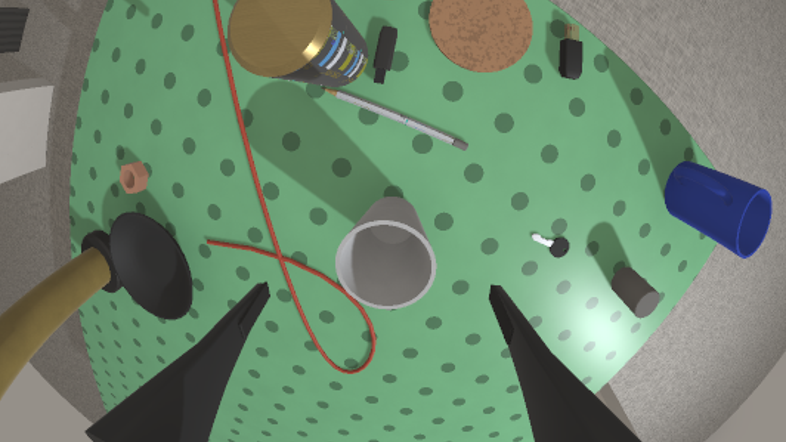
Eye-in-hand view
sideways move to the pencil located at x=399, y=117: right: 9 mm
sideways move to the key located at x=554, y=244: right: 159 mm
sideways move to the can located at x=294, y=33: left: 36 mm
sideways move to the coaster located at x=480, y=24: right: 75 mm
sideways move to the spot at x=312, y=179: left: 69 mm
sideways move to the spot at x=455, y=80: right: 55 mm
